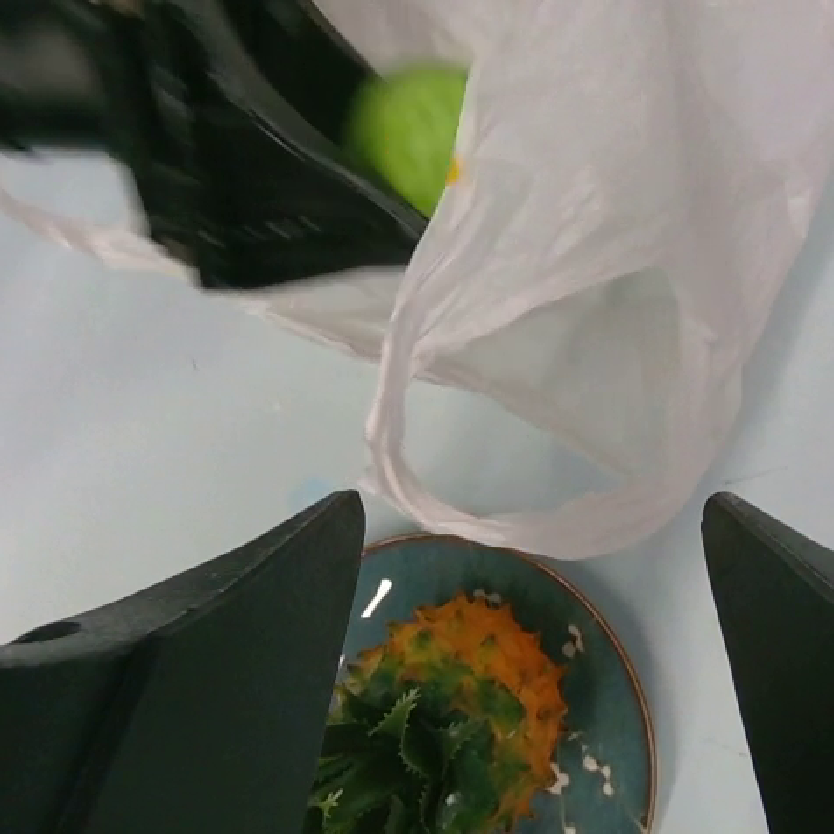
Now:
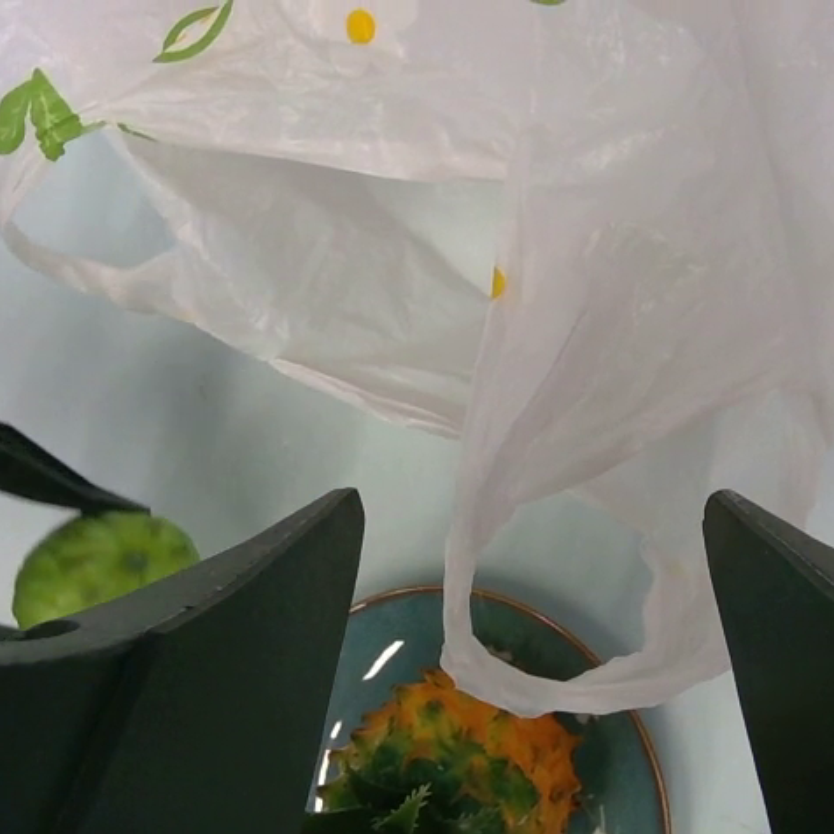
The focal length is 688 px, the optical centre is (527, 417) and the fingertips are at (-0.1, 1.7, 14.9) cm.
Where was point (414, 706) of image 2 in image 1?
[406, 637]
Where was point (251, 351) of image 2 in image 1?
[240, 306]
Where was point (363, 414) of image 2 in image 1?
[349, 367]
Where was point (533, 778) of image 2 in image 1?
[520, 697]
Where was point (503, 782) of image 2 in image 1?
[491, 699]
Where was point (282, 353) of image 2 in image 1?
[271, 307]
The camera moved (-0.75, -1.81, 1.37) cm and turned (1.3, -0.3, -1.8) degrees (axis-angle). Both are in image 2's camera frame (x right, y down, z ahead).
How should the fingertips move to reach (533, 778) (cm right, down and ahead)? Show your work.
Same point in image 1: (520, 697)
Lens distortion: small
Without the rotation = (520, 697) rotated by (-1.3, 0.3, 1.8) degrees = (514, 715)
Parallax in y = 715 − 778 = -63 px
Pixels from centre = 715 − 417 = 298 px
Depth = (focal length × move down − pixels from centre × move ahead) ÷ parallax = (688 × (-1.81) − 298 × 1.37) ÷ (-63) = (-1245.28 − 408.26) ÷ (-63) = -1653.54 ÷ (-63) = 26.2 cm
Right of the camera ≈ 0.3 cm
Down from the camera ≈ 13.9 cm
From the fingertips = (right, down, depth) − fingertips = (0.3, 13.9, 26.2) − (-0.1, 1.7, 14.9) = (0.4, 12.2, 11.3) cm
Is that point where the fingertips would close? no
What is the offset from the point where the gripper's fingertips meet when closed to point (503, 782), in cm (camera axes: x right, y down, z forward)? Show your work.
Same point in image 1: (491, 699)
Lens distortion: small
Without the rotation = (491, 699) rotated by (-1.3, 0.3, 1.8) degrees = (485, 716)
Parallax in y = 716 − 782 = -66 px
Pixels from centre = 716 − 417 = 299 px
Depth = (focal length × move down − pixels from centre × move ahead) ÷ parallax = (688 × (-1.81) − 299 × 1.37) ÷ (-66) = (-1245.28 − 409.63) ÷ (-66) = -1654.91 ÷ (-66) = 25.1 cm
Right of the camera ≈ -0.9 cm
Down from the camera ≈ 13.5 cm
From the fingertips = (right, down, depth) − fingertips = (-0.9, 13.5, 25.1) − (-0.1, 1.7, 14.9) = (-0.8, 11.8, 10.2) cm
Is that point where the fingertips would close? no
